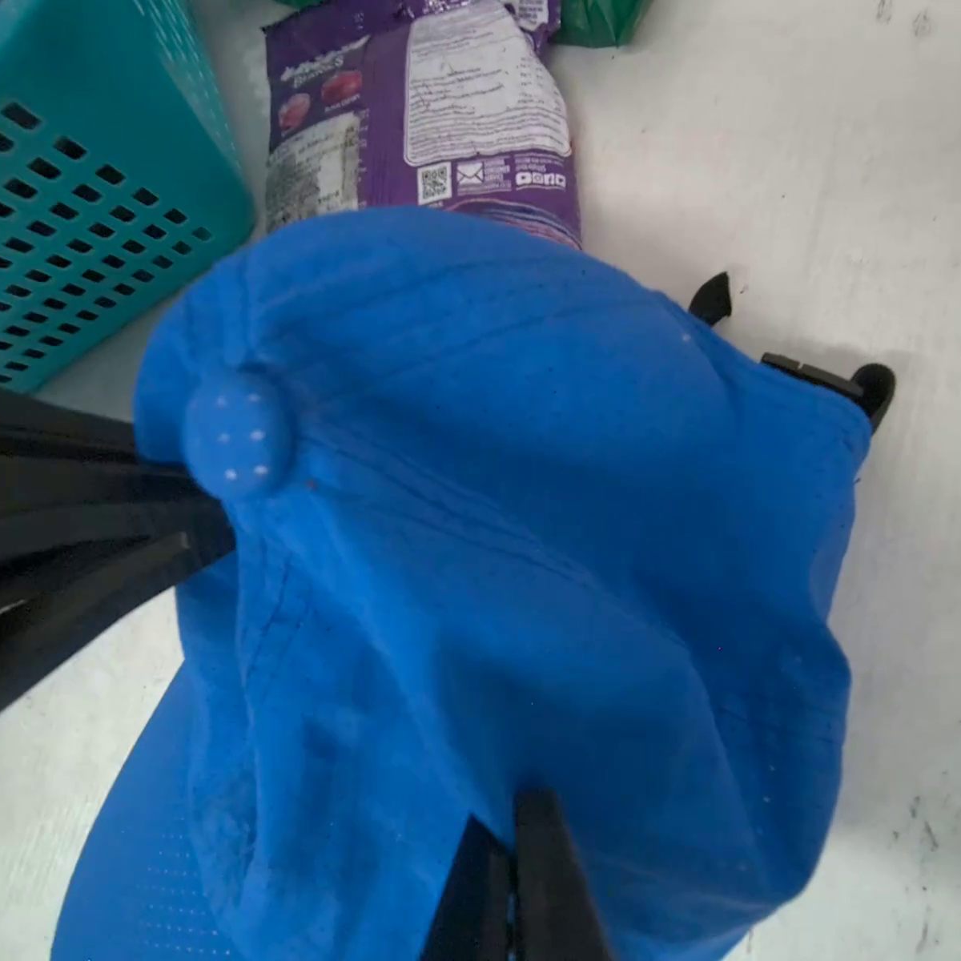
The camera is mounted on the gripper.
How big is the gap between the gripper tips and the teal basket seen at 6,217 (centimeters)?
21.3
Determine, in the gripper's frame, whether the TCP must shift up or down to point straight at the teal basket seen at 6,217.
up
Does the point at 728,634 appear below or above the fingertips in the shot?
above
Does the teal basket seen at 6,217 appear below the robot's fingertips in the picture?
no
